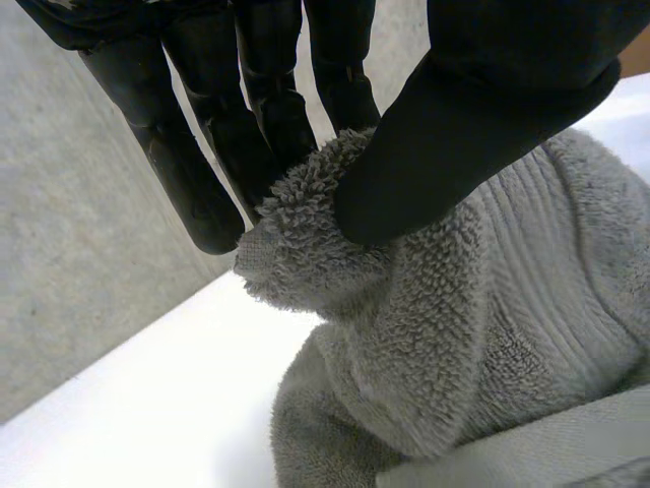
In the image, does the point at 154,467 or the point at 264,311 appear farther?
the point at 264,311

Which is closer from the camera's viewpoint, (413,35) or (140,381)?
(140,381)

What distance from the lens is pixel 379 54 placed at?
78.1 centimetres

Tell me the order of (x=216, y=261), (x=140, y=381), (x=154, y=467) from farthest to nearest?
(x=216, y=261), (x=140, y=381), (x=154, y=467)

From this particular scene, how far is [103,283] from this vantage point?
0.54 metres

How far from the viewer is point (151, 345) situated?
52.8cm

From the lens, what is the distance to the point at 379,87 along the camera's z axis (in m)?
0.79

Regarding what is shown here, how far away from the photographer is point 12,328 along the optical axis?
48.9 cm

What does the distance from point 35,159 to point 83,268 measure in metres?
0.15

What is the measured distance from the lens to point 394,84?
81.0 cm

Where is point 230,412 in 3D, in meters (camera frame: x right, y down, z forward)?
(-0.092, 0.159, 0.383)

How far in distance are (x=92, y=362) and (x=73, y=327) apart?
0.06m

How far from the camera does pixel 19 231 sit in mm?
485

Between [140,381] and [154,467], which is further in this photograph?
[140,381]

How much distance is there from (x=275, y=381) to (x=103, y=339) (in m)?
0.29

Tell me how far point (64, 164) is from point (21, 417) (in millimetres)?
319

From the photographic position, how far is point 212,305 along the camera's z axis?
0.56 metres

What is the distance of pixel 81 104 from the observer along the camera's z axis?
51.1 cm

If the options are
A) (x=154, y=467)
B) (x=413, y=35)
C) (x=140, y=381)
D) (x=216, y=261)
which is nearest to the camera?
(x=154, y=467)

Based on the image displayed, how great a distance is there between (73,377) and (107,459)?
197 mm

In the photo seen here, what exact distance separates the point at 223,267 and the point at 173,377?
21.7cm

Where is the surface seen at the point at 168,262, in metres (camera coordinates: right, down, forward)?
(-0.233, 0.023, 0.587)

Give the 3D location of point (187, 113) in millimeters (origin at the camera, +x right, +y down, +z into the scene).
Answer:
(-205, -198, 587)
